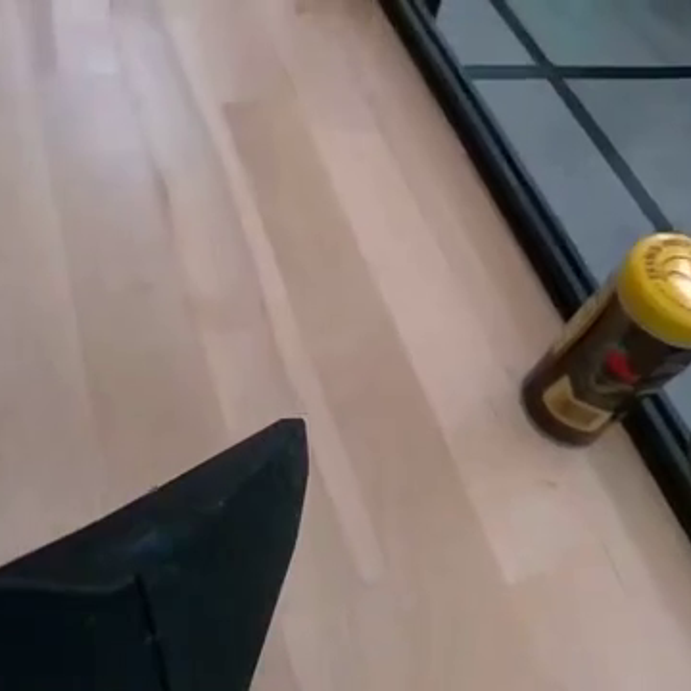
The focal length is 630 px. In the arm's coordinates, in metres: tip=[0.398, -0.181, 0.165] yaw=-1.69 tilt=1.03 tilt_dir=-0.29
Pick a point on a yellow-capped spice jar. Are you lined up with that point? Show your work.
Yellow-capped spice jar: at (667, 308)
Spot straight below the gripper: (332, 644)
Error right in the image ≈ 0.095 m
Error up in the image ≈ 0.100 m
Image right, in the arm's axes = (cos(yaw), sin(yaw)) = (cos(-1.69), sin(-1.69)) = (-0.119, -0.993)
Image up, in the arm's axes = (-sin(yaw), cos(yaw)) = (0.993, -0.119)
Move = error right × image right + error up × image up = 0.095 × (-0.119, -0.993) + 0.100 × (0.993, -0.119) = (0.088, -0.106) m
Goal = tip + move = (0.398, -0.181) + (0.088, -0.106) = (0.486, -0.287) m
Distance to move = √(0.088² + (-0.106)²) = 0.138 m
Lined up (within 0.02 m)? 0.138 ≥ 0.02, so no
